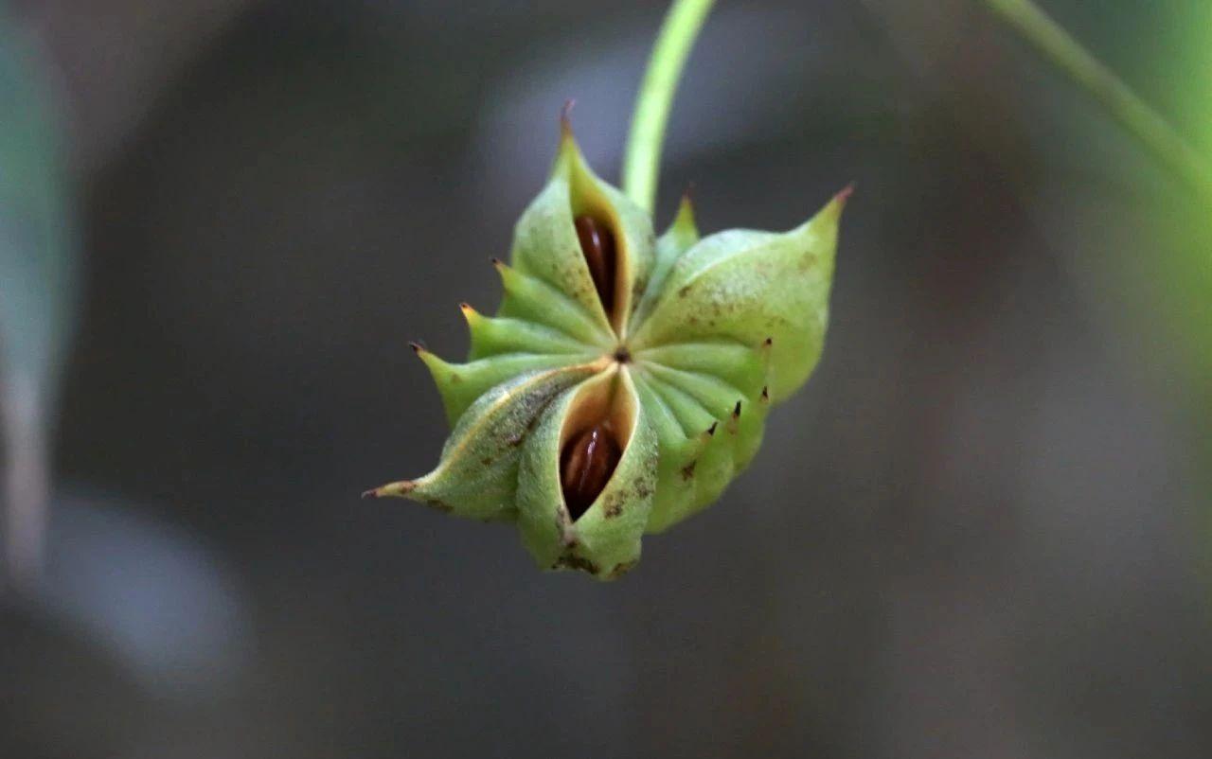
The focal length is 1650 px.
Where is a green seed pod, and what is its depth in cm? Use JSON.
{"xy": [622, 368], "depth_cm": 9.2}
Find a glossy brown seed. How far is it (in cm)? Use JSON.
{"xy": [598, 258], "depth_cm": 9.7}
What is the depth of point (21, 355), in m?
0.116
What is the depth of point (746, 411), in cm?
9.1
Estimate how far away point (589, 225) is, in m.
0.098
